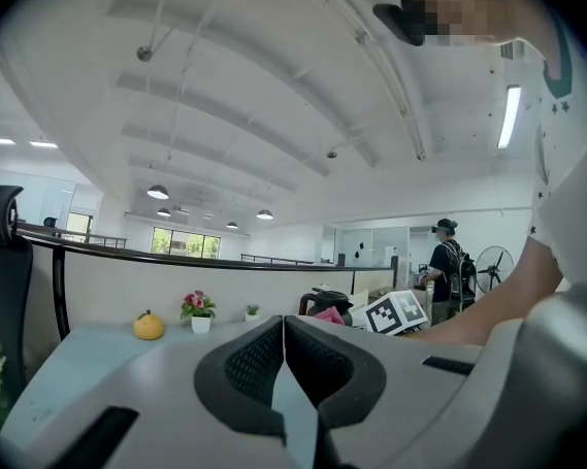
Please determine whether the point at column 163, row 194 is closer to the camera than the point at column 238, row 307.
no
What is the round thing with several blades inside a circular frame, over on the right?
It is a large fan.
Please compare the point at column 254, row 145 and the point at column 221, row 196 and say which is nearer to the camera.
Between the point at column 221, row 196 and the point at column 254, row 145, the nearer to the camera turns out to be the point at column 254, row 145.
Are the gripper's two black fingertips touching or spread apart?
Their tips are together, or very nearly so, at the front.
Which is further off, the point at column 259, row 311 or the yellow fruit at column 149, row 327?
Between the point at column 259, row 311 and the yellow fruit at column 149, row 327, the greater distance from the camera belongs to the point at column 259, row 311.
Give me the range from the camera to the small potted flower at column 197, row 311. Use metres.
Looking through the camera, the small potted flower at column 197, row 311 is about 0.423 m away.
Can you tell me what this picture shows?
A gripper's black fingers point across a pale desk holding a yellow fruit, small potted plants and a box with a black-and-white marker, in a big white office where a person wearing a cap and backpack stands in the background and another person is partly visible close by on the right.
